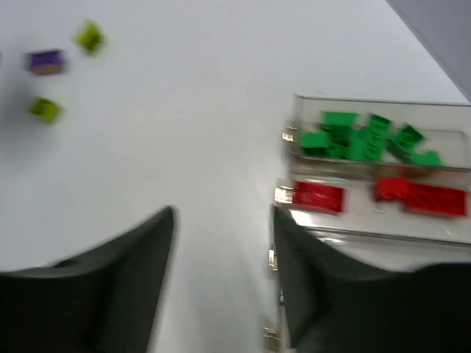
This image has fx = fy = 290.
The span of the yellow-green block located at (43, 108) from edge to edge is 4.0 centimeters.
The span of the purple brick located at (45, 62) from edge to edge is 3.7 centimeters.
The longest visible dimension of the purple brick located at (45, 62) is 5.6 centimeters.
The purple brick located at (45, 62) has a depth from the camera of 47.4 centimeters.
